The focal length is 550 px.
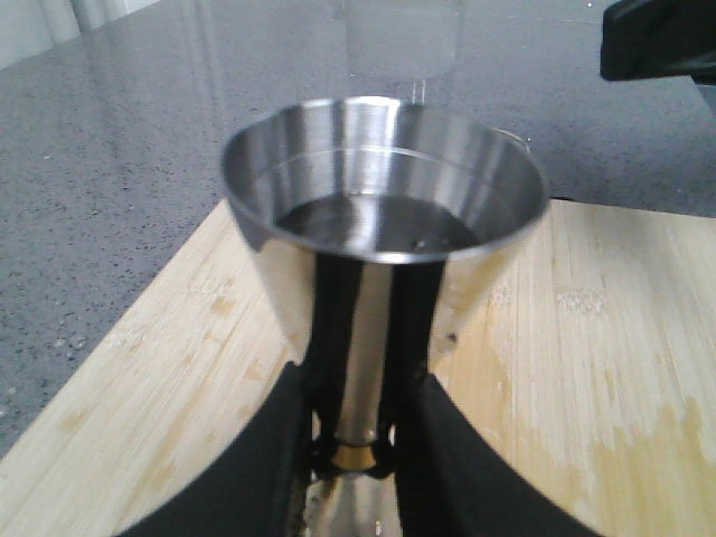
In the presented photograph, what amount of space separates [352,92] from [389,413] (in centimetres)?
42.7

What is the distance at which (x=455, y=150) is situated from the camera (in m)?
0.099

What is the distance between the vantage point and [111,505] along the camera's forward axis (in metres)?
0.167

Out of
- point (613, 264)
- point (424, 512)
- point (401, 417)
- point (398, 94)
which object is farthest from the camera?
point (398, 94)

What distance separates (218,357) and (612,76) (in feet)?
0.547

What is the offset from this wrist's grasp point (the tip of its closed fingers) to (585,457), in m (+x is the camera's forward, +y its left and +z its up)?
(0.064, -0.074, -0.035)

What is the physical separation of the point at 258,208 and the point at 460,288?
37 millimetres

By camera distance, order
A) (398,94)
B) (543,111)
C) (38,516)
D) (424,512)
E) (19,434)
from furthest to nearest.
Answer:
(398,94)
(543,111)
(19,434)
(38,516)
(424,512)

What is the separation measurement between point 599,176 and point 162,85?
1.212ft

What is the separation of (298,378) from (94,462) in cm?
11.8

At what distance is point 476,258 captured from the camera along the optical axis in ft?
0.212

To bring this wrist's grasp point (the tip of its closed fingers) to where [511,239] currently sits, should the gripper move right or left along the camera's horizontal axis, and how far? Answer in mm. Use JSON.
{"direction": "right", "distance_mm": 19}

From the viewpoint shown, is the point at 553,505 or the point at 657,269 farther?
the point at 657,269

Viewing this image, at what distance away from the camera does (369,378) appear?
0.081 meters

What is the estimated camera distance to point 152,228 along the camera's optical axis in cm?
31.6

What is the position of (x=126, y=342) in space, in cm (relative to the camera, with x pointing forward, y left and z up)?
(21.9, 9.1, -3.8)

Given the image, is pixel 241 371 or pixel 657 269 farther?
pixel 657 269

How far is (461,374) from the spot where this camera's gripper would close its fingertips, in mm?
101

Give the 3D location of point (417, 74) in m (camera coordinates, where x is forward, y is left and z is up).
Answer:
(0.524, -0.056, 0.163)

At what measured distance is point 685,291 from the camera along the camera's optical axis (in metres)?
0.247

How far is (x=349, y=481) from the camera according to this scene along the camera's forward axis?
137 mm

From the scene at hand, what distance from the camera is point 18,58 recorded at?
547mm

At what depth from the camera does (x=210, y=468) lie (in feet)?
0.244

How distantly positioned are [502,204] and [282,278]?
4.1 centimetres

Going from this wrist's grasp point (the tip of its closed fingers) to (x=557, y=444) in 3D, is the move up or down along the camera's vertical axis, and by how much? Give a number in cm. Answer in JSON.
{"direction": "down", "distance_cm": 3.3}

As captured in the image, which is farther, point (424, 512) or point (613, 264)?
point (613, 264)

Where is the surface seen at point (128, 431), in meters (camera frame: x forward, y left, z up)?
(0.187, 0.078, -0.062)
